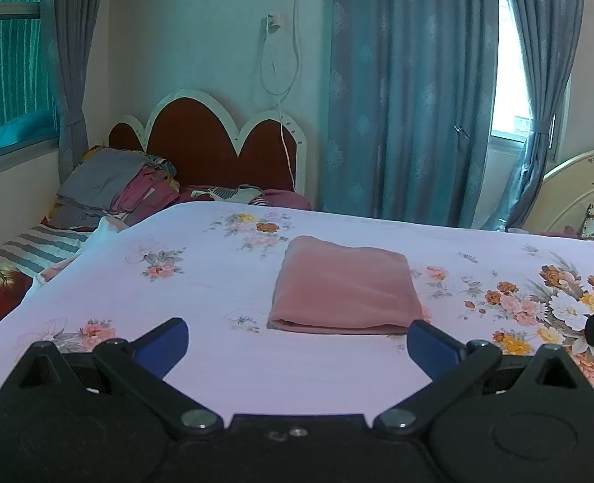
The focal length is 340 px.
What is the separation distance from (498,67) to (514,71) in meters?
0.155

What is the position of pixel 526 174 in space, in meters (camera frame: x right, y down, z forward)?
(1.212, -0.357, 1.448)

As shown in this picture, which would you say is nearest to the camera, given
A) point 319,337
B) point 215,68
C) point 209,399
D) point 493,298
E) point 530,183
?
point 209,399

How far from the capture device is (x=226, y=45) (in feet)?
5.500

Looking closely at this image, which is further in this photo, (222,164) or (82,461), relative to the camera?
(222,164)

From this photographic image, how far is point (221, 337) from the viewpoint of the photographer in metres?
0.492

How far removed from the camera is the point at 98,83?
1852 millimetres

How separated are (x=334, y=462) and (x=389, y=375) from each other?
1.392 ft

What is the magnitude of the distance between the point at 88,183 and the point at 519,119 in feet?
7.792

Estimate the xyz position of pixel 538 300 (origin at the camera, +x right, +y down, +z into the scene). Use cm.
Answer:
(52.1, 12.7, 58.3)

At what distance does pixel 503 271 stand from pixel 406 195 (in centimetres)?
106.8

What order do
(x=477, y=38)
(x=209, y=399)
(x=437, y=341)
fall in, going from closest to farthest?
(x=437, y=341), (x=209, y=399), (x=477, y=38)

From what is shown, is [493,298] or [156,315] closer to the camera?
[156,315]

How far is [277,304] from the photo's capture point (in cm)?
54.5

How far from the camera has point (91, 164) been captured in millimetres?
1671

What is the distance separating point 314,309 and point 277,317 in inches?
2.45

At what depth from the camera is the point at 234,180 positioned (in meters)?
1.908

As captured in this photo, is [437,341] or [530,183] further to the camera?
[530,183]

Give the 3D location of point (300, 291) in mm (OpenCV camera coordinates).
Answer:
(6, 87, 580)

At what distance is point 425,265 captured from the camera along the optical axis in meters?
0.724

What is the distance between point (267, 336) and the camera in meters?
0.500

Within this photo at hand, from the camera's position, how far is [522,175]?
1463mm

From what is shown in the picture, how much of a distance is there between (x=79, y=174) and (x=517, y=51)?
2.500 metres
